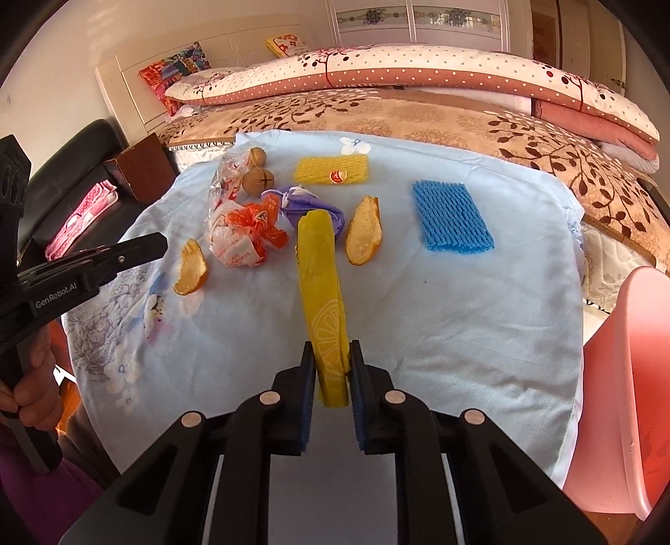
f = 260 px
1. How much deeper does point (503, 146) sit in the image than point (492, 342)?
14.1cm.
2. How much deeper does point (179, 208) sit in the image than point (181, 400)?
16.1cm.
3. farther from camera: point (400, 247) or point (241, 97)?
Point (241, 97).
